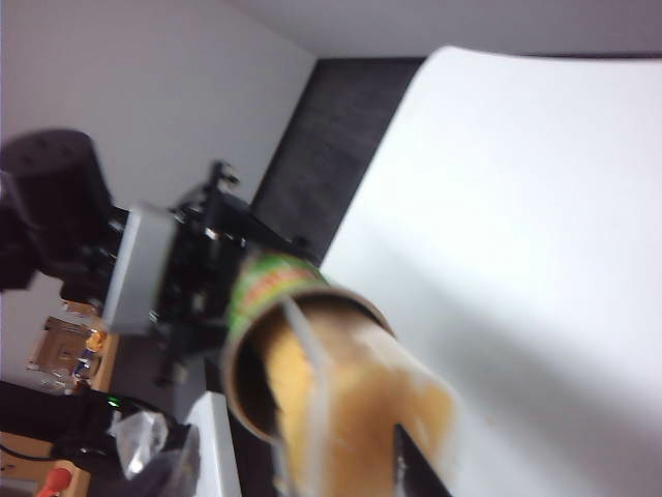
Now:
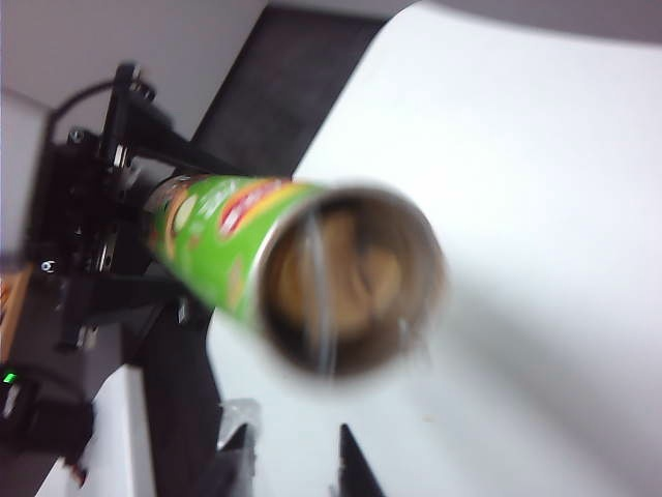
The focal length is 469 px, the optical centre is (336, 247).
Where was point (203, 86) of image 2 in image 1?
[265, 138]
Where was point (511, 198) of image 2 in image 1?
[543, 215]
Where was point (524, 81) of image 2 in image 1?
[548, 107]
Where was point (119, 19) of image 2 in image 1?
[188, 87]
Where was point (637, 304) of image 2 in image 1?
out of view
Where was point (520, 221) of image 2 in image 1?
[553, 236]
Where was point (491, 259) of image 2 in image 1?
[529, 274]
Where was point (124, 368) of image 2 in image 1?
[208, 394]
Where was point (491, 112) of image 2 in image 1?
[520, 138]
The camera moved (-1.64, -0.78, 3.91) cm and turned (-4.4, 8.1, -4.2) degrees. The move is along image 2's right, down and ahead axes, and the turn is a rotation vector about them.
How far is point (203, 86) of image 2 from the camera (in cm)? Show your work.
In image 1: (265, 138)
Lens distortion: small
Corrected for the turn = (265, 138) rotated by (4.4, -8.1, 4.2) degrees = (203, 87)
Shift in y = 87 - 86 = 1 px, too small to triangulate
Depth ≈ 308.9 cm
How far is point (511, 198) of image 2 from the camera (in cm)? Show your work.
In image 1: (543, 215)
Lens distortion: small
Corrected for the turn = (543, 215) rotated by (4.4, -8.1, 4.2) degrees = (472, 193)
Shift in x = 472 - 511 = -39 px
Pixels from centre = 472 - 336 = 136 px
Depth = (focal length · move right - pixels from centre · move ahead) / shift = (469 · (-1.64) - 136 · 3.91) / (-39) = (-769.16 - 531.76) / (-39) = -1300.92 / (-39) = 33.4 cm
